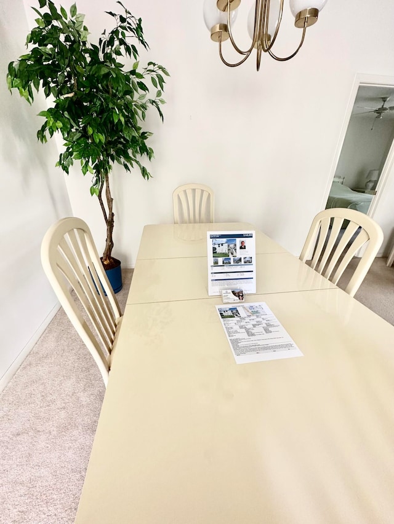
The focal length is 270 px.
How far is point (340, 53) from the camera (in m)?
2.058
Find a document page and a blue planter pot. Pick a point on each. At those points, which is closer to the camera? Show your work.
Document page: pixel (255, 333), depth ≈ 92.0 cm
Blue planter pot: pixel (115, 276), depth ≈ 217.1 cm
Compare the depths: 92.0 < 217.1
Answer: document page
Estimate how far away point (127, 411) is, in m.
0.703
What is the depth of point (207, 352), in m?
0.850
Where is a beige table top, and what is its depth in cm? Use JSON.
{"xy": [197, 277], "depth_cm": 122.4}
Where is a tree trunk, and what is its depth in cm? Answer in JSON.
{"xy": [109, 223], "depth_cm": 206.6}
